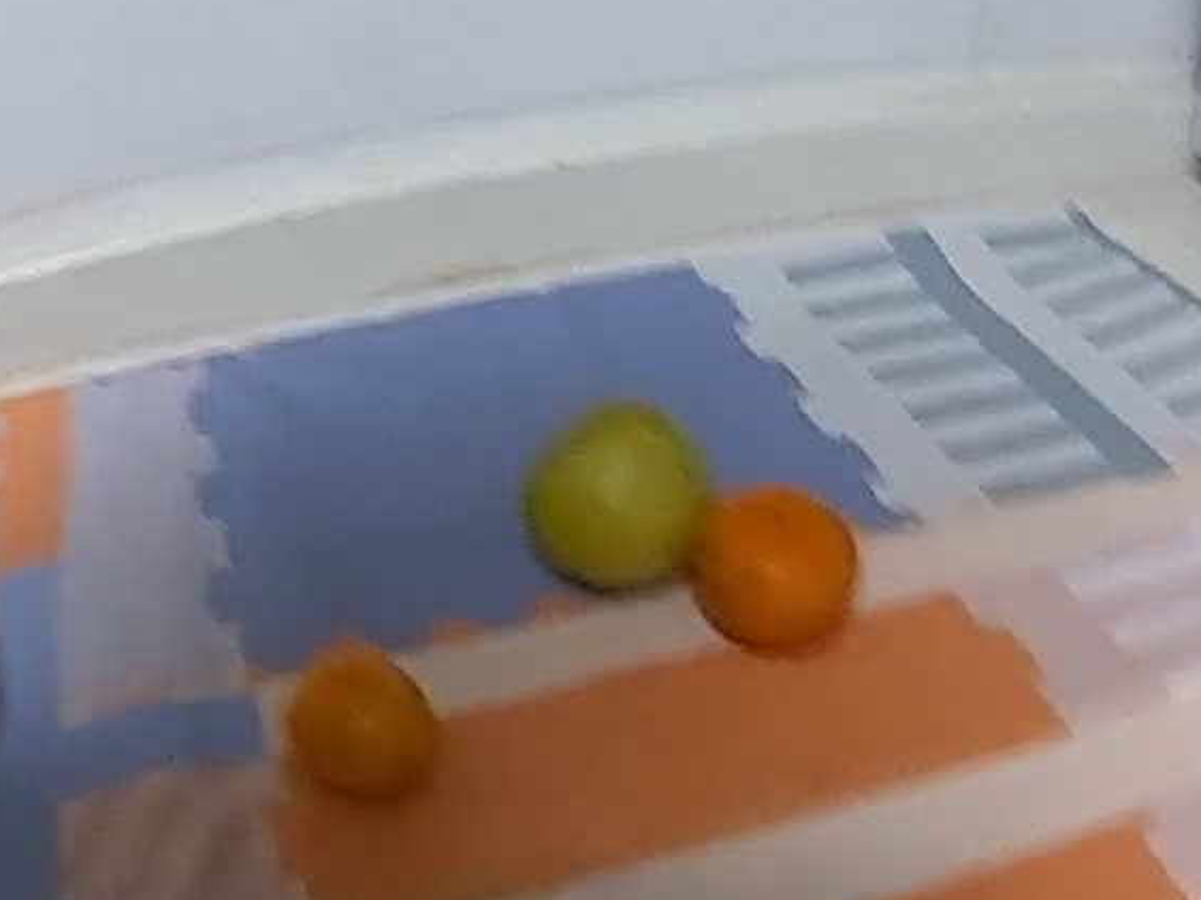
Which half of the photo should I crop off to remove the lone orange at (363,719), left or right? left
Seen from the camera, is the motion right or left when the hand shifts sideways from where the green apple at (611,493) is to where the lone orange at (363,719) is? left
Does a band rising from the image's bottom edge touch the lone orange at (363,719) before it touches the green apple at (611,493)? yes
Rotating the picture 90 degrees counterclockwise, which would sit farther left, the lone orange at (363,719) or the green apple at (611,493)? the green apple
